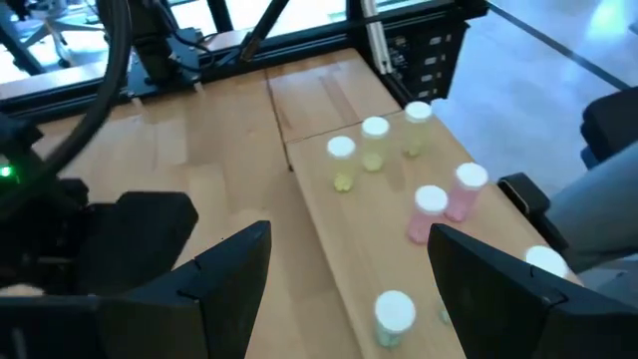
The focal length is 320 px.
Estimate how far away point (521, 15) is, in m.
2.446
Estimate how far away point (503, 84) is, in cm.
190.4
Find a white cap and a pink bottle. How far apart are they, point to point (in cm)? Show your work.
White cap: at (395, 310), depth ≈ 21.2 cm
Pink bottle: at (431, 195), depth ≈ 26.6 cm
Offset across the image ≈ 8.5 cm
Depth offset = 26.6 - 21.2 = 5.4 cm
Straight-line distance = √(offset across the image² + depth offset²) = √(8.5² + 5.4²) = 10.1 cm
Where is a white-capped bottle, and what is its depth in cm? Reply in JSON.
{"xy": [342, 148], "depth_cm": 31.0}
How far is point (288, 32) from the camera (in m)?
0.645
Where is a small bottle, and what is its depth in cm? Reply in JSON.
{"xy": [471, 174], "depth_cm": 27.7}
